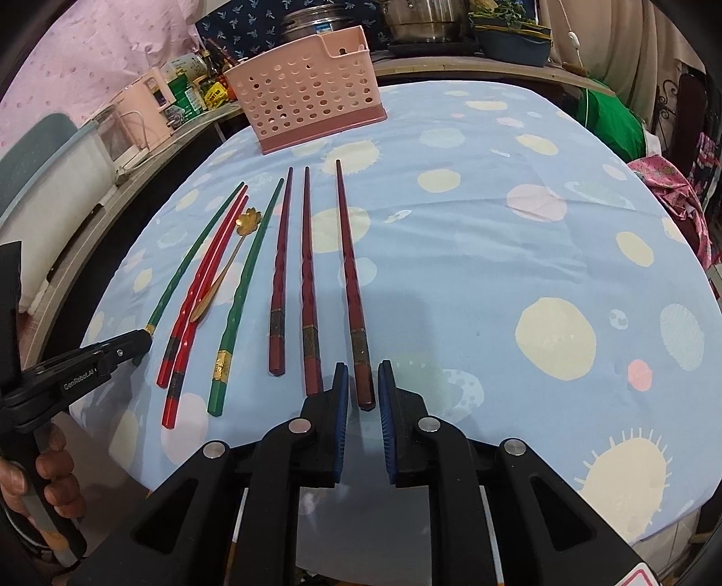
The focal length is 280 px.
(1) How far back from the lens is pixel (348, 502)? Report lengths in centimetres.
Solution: 9.8 centimetres from the camera.
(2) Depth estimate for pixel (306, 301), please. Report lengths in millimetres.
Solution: Looks like 162 millimetres.
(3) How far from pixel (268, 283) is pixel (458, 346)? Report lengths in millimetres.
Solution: It's about 129 millimetres.
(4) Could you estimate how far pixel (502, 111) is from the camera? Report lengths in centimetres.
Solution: Pixel (502, 111) sits about 27.9 centimetres away.
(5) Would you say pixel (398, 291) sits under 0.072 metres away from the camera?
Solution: no
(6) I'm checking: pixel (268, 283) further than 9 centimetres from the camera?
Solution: yes
